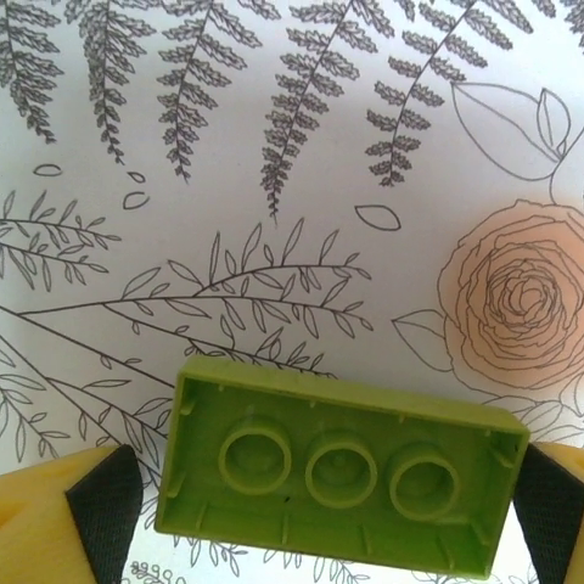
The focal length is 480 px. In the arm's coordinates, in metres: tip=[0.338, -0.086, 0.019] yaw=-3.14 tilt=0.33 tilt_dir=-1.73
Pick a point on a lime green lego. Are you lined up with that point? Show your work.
Lime green lego: at (304, 462)
Going straight down, the gripper lands at: (327, 466)
Offset right in the image: about -0.004 m
Offset up in the image: about 0.003 m
Image right, in the arm's axes = (cos(yaw), sin(yaw)) = (cos(-3.14), sin(-3.14)) = (-1.000, -0.002)
Image up, in the arm's axes = (-sin(yaw), cos(yaw)) = (0.002, -1.000)
Move = offset right * image right + offset up * image up = -0.004 * (-1.000, -0.002) + 0.003 * (0.002, -1.000) = (0.004, -0.003) m
New position = tip + move = (0.338, -0.086) + (0.004, -0.003) = (0.342, -0.089) m
Distance to move = sqrt(0.004^2 + (-0.003)^2) = 0.005 m
Lined up (within 0.02 m)? 0.005 < 0.02, so yes
